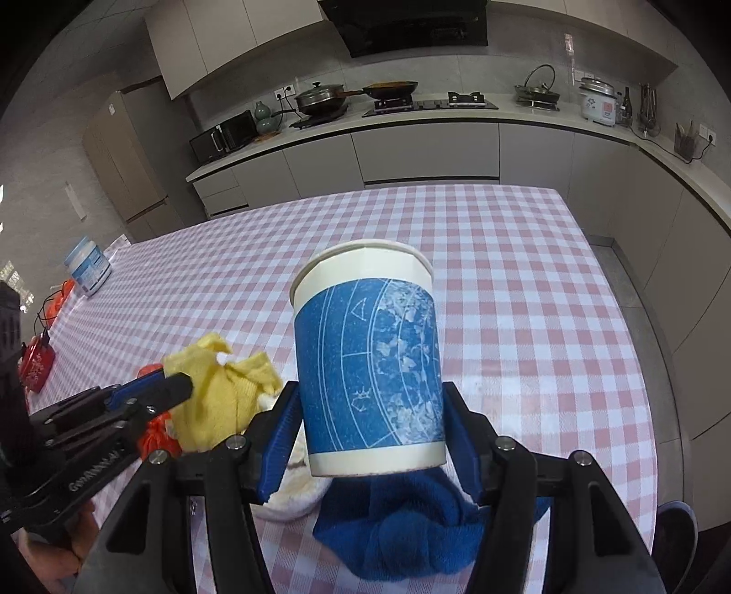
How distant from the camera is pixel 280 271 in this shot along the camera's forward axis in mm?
328

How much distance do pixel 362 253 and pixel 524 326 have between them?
170mm

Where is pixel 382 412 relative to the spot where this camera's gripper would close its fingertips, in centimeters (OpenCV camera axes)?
(0.3, -0.7, -4.8)

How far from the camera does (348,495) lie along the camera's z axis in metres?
0.141

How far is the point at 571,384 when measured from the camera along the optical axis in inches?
6.39

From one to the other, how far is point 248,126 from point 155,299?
1.940 metres

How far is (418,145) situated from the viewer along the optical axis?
1.257 m

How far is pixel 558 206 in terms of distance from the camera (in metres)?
0.303

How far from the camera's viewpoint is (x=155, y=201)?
159.4 cm

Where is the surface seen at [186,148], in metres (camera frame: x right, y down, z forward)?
(-1.496, -1.367, 1.644)

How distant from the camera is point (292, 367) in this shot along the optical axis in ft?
0.758

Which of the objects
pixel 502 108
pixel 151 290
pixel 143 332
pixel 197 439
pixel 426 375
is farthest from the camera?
pixel 502 108

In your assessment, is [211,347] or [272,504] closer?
[272,504]

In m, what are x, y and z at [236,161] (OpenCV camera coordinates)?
(-0.883, -1.031, 1.527)

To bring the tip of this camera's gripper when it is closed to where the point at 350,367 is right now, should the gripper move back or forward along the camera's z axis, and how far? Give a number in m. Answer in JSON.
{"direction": "back", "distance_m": 0.043}

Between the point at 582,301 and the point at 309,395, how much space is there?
248 millimetres

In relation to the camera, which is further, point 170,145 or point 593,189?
point 170,145

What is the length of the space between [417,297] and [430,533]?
103 millimetres

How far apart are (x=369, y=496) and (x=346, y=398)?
3.64 inches

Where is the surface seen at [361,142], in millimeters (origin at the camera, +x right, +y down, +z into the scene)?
(-37, -927, 1309)

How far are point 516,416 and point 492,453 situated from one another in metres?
0.117

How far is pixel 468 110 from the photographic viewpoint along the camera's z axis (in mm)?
1052

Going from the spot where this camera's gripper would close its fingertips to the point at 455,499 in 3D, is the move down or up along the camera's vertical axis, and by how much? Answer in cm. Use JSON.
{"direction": "down", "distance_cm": 5.4}

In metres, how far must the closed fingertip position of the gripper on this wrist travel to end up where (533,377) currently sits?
0.129

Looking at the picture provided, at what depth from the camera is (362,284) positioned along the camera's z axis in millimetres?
96

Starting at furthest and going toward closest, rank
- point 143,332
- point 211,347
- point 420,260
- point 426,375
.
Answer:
point 143,332, point 211,347, point 420,260, point 426,375

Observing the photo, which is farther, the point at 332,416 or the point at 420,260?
the point at 420,260
